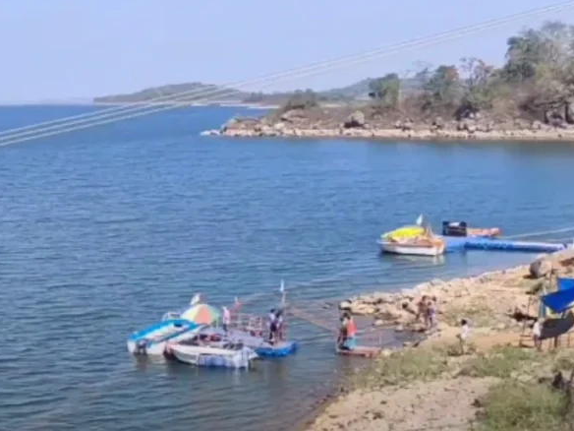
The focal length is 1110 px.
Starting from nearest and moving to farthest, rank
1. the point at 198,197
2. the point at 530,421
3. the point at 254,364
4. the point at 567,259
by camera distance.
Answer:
the point at 530,421 → the point at 254,364 → the point at 567,259 → the point at 198,197

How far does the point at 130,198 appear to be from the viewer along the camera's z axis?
72.8m

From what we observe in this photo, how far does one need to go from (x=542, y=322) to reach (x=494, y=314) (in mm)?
4775

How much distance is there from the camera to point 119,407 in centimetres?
2654

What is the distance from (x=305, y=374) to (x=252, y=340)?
2.40 meters

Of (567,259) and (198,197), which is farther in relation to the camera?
(198,197)

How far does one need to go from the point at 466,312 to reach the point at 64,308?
1315cm

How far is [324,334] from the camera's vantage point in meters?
33.8

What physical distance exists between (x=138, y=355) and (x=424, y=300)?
966 centimetres

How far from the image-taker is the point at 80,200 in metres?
71.1

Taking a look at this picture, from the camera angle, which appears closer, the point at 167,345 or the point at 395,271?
the point at 167,345

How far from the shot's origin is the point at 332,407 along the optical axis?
25261 millimetres

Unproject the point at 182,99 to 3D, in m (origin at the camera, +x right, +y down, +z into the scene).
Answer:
(-2.33, -2.57, 24.58)

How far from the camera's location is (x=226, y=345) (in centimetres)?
3032

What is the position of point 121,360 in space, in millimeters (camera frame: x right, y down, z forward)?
(-4567, 4000, 30528)

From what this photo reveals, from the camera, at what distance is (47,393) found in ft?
90.4

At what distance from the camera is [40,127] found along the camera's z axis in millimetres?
24895

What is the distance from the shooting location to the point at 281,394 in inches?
1091

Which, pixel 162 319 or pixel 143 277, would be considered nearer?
pixel 162 319

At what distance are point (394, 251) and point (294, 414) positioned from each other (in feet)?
78.0

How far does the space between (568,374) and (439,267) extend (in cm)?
2701

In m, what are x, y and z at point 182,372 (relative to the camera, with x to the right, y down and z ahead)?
(-2.78, 4.16, 29.48)

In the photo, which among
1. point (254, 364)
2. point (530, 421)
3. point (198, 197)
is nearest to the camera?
point (530, 421)
